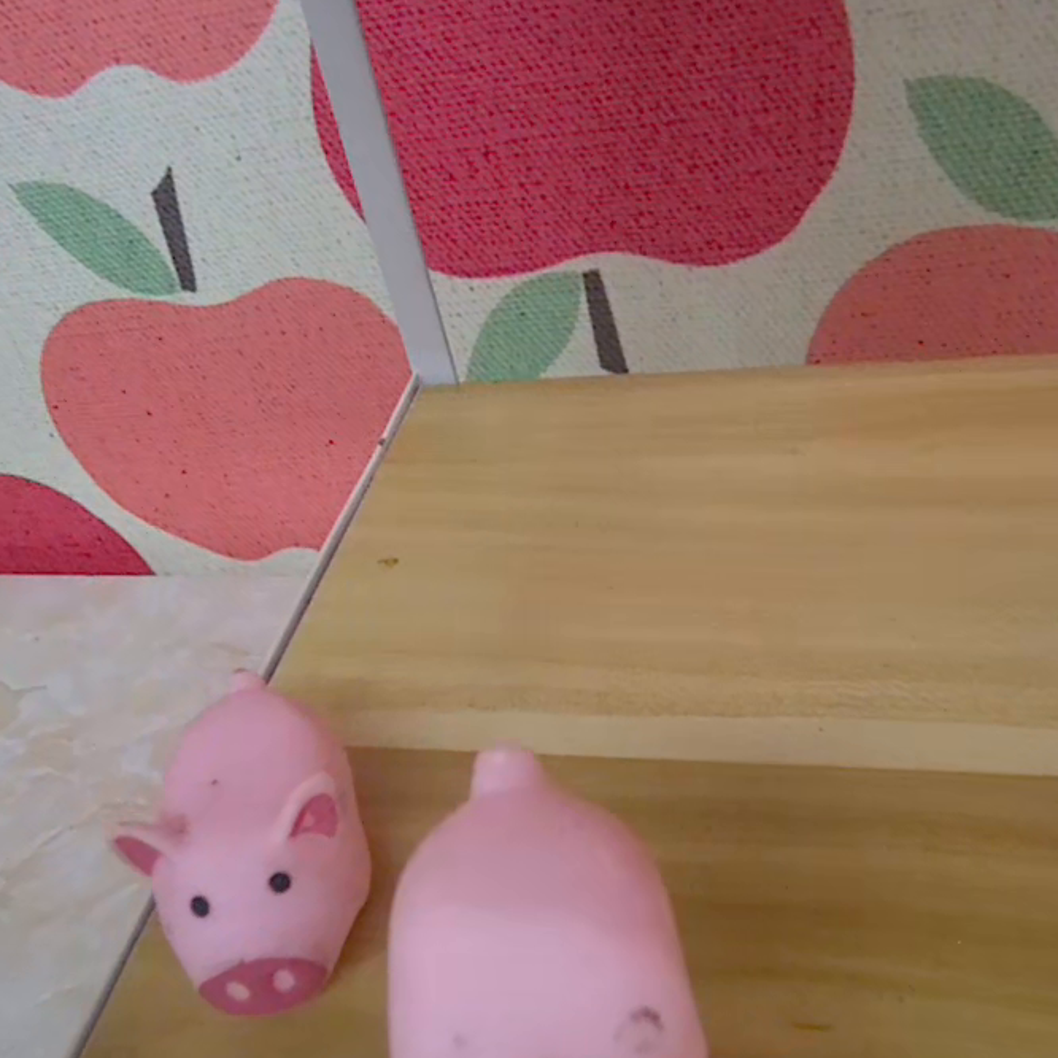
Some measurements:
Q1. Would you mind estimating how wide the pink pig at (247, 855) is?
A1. 34 millimetres

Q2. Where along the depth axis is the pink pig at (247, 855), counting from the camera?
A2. 150 millimetres

